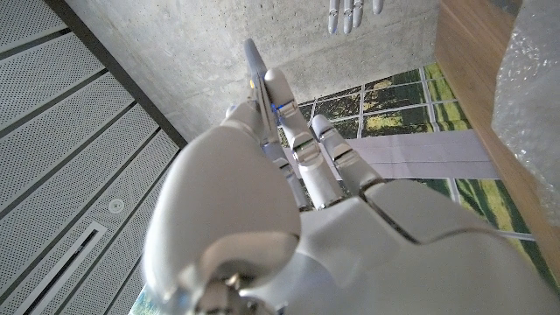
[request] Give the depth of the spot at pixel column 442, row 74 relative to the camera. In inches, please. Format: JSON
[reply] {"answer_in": 26.1}
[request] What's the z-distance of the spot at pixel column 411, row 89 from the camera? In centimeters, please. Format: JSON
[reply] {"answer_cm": 68.1}
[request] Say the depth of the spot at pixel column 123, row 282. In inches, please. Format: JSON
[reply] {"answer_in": 41.9}
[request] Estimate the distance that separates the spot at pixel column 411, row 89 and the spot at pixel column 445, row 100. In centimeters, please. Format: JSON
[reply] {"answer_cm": 11.6}
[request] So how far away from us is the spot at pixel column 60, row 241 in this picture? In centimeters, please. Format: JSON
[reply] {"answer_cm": 89.4}
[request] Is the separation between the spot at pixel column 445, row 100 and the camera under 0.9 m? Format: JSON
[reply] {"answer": true}
